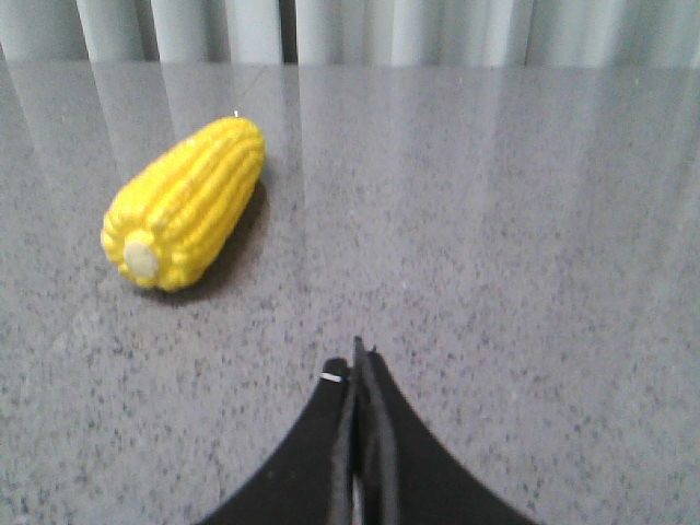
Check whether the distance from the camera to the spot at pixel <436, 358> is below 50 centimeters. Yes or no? yes
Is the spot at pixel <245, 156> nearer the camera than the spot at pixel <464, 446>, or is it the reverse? the spot at pixel <464, 446>
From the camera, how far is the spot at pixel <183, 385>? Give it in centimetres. 20.5 centimeters
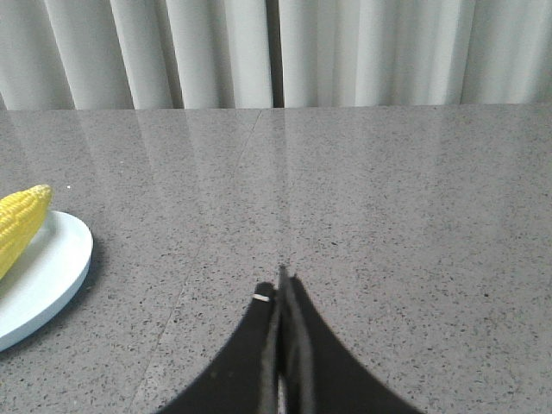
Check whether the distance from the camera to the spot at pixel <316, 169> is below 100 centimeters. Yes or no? yes
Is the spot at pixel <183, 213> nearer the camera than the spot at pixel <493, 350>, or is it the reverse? the spot at pixel <493, 350>
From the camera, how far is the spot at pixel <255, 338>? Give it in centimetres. 8.3 centimeters
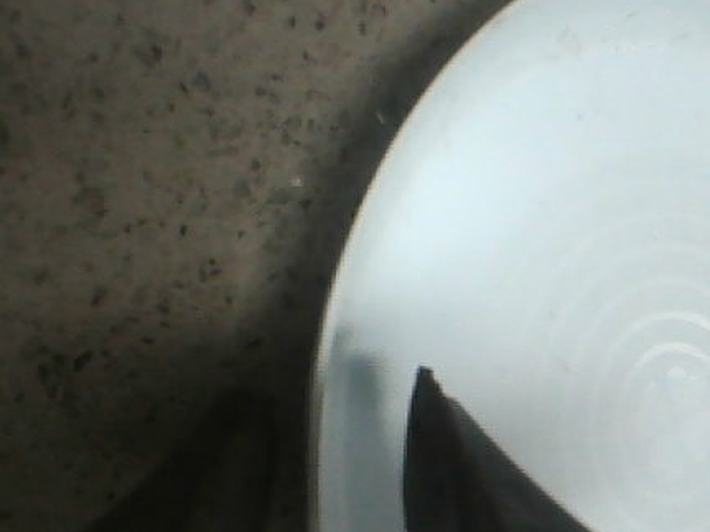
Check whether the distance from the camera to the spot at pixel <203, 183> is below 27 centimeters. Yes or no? yes
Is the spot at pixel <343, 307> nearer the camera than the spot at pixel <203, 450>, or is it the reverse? the spot at pixel <203, 450>
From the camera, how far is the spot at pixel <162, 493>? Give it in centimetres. 8.9 centimeters
